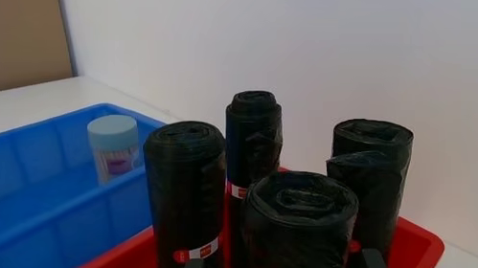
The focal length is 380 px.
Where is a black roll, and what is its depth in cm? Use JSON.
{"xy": [299, 249], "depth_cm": 15.5}
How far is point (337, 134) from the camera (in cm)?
22.6
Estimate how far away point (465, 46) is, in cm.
31.4
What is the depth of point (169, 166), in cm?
19.8
